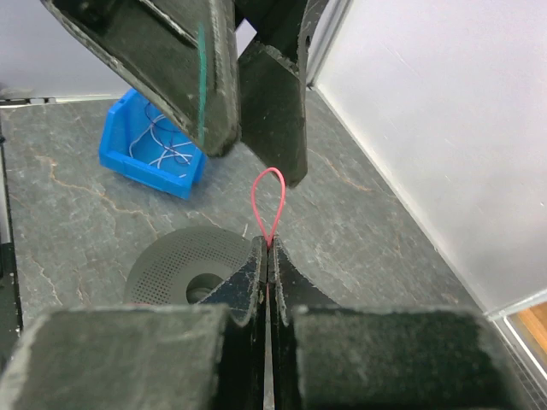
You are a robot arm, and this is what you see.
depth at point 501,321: 33.4 cm
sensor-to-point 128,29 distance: 12.0 cm
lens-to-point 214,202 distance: 59.3 cm
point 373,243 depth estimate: 65.0 cm
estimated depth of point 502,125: 58.0 cm
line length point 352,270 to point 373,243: 8.6 cm
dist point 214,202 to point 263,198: 9.6 cm
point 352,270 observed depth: 59.7 cm
